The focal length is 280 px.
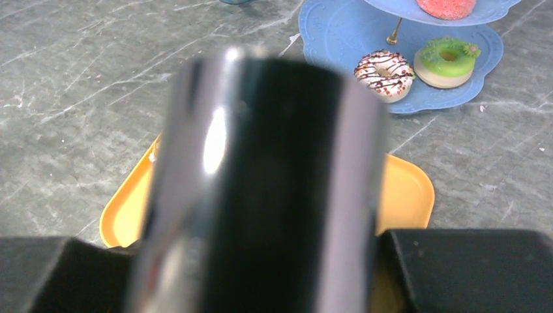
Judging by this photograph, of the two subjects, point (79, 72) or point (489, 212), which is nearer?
point (489, 212)

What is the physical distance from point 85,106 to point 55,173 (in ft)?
0.312

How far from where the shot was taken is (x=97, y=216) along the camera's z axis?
0.311 meters

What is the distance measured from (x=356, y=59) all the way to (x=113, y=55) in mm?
346

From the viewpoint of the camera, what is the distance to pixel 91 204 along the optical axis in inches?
12.50

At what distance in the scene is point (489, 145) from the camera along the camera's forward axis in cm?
32.9

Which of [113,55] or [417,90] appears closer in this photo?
[417,90]

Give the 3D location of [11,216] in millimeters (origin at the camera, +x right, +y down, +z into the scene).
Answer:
(-304, 69, 315)

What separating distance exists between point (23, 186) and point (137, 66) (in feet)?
0.661

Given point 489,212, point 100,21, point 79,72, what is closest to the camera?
point 489,212

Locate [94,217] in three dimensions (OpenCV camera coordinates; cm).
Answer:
(-20.8, 6.9, 31.1)

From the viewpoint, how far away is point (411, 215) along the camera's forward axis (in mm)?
296

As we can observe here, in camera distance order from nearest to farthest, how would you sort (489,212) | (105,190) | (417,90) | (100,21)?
(489,212) → (105,190) → (417,90) → (100,21)

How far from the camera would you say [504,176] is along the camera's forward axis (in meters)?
0.312

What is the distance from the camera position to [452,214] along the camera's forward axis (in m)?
0.298

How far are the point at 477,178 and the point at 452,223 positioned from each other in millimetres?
62

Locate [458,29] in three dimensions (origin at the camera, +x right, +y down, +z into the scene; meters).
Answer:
(0.243, -0.172, 0.385)

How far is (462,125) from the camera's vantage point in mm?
340

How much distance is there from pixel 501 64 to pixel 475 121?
0.343 feet

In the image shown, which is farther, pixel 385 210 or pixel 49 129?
pixel 49 129

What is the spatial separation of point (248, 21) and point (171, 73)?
139 millimetres

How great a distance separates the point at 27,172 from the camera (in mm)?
336

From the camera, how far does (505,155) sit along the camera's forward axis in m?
0.322
